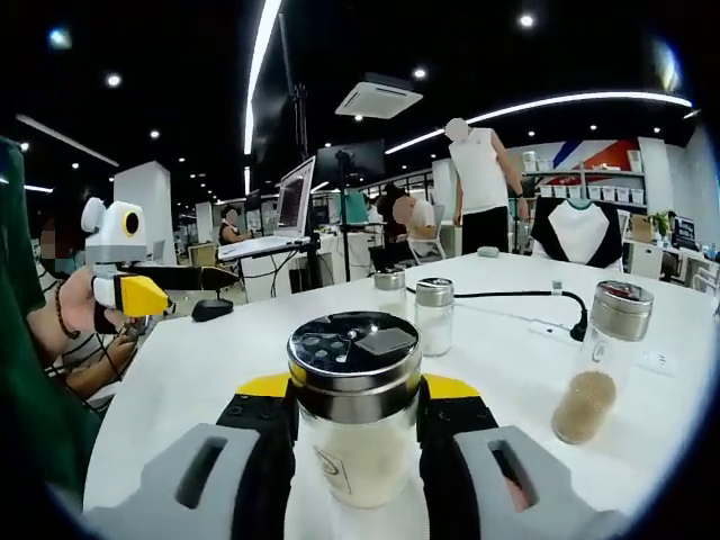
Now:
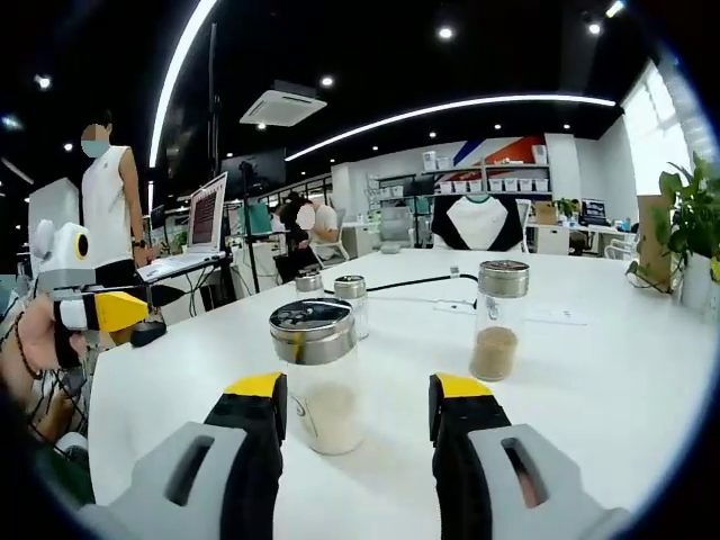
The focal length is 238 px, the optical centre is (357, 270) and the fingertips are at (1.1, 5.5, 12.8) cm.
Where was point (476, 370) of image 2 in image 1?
[559, 424]
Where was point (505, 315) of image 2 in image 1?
[610, 358]
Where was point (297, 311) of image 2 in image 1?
[333, 334]
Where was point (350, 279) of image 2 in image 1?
[436, 282]
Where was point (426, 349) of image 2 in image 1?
[512, 383]
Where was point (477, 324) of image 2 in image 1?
[576, 364]
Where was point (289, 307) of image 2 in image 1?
[320, 328]
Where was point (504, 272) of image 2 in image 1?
[625, 302]
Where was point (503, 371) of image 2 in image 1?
[588, 433]
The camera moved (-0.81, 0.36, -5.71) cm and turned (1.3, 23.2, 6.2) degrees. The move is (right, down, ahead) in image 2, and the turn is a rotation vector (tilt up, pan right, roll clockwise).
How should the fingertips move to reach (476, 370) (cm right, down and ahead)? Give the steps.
In image 1: (559, 424)
Lens distortion: too large to triangulate
Depth by eye: about 21.5 cm
Right of the camera: about 12.7 cm
Down from the camera: about 10.7 cm
Offset = (right, down, depth) - fingertips = (12.7, 10.7, 21.5) - (1.1, 5.5, 12.8) = (11.6, 5.2, 8.7) cm
Between the fingers? no
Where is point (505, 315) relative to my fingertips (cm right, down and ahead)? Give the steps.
In image 1: (610, 358)
Lens distortion: too large to triangulate
Depth by eye: about 18.6 cm
Right of the camera: about 13.6 cm
Down from the camera: about 4.2 cm
Offset = (right, down, depth) - fingertips = (13.6, 4.2, 18.6) - (1.1, 5.5, 12.8) = (12.5, -1.3, 5.8) cm
Between the fingers? no
